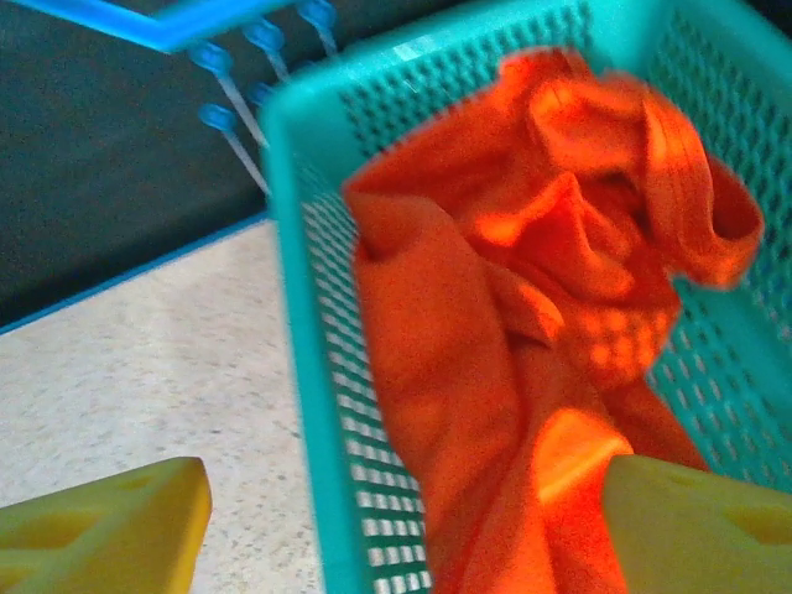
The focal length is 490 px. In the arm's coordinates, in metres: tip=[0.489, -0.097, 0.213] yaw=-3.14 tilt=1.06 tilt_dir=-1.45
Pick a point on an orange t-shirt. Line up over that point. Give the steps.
Orange t-shirt: pixel (495, 309)
Spot straight below the gripper: (455, 539)
Offset right in the image: about 0.023 m
Offset up in the image: about 0.089 m
Image right, in the arm's axes = (cos(yaw), sin(yaw)) = (cos(-3.14), sin(-3.14)) = (-1.000, -0.002)
Image up, in the arm's axes = (-sin(yaw), cos(yaw)) = (0.002, -1.000)
Move = offset right * image right + offset up * image up = 0.023 * (-1.000, -0.002) + 0.089 * (0.002, -1.000) = (-0.023, -0.089) m
Target = tip + move = (0.489, -0.097) + (-0.023, -0.089) = (0.466, -0.186) m
Distance to move = sqrt((-0.023)^2 + (-0.089)^2) = 0.092 m
Lined up before the move (within 0.02 m)? 0.092 >= 0.02, so no
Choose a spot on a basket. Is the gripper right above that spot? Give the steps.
Basket: pixel (324, 322)
Spot straight below the gripper: (455, 539)
Offset right in the image: about -0.055 m
Offset up in the image: about 0.093 m
Image right, in the arm's axes = (cos(yaw), sin(yaw)) = (cos(-3.14), sin(-3.14)) = (-1.000, -0.002)
Image up, in the arm's axes = (-sin(yaw), cos(yaw)) = (0.002, -1.000)
Move = offset right * image right + offset up * image up = -0.055 * (-1.000, -0.002) + 0.093 * (0.002, -1.000) = (0.055, -0.093) m
Target = tip + move = (0.489, -0.097) + (0.055, -0.093) = (0.544, -0.190) m
Distance to move = sqrt(0.055^2 + (-0.093)^2) = 0.108 m
Lined up (within 0.02 m)? 0.108 >= 0.02, so no
